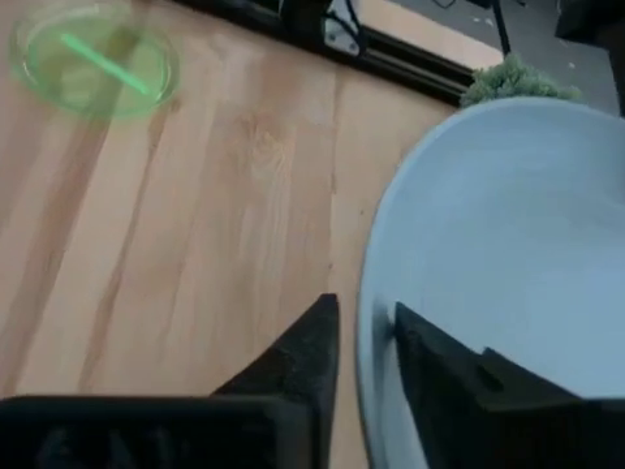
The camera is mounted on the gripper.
Query: Tell me the distance from the viewpoint to point (384, 158). Measure in inches.
Result: 20.7 inches
Query: Where along the depth axis is point (24, 104), counting from the camera in inches?
Result: 15.2 inches
Query: Which one's nearer, point (544, 213) or point (244, 205)?
Result: point (544, 213)
Query: What's the camera depth reading for point (238, 38) in inches?
Result: 20.5 inches
Query: Does point (393, 328) lie farther from the camera than point (590, 166)?
Result: no
Query: Checking: how far is point (590, 166) from point (384, 158) in inches?
Result: 14.7 inches
Query: Estimate the real-world distance between point (393, 328) and point (244, 205). Measure in inches.
Result: 13.0 inches
